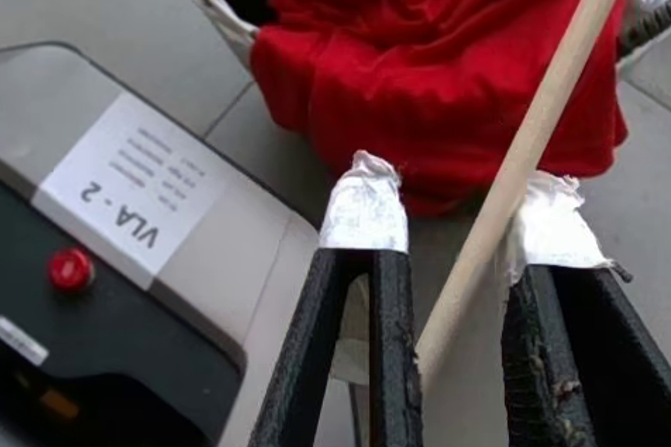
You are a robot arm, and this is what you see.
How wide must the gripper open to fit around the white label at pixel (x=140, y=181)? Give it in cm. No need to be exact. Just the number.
10
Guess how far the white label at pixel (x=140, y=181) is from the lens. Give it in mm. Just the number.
601
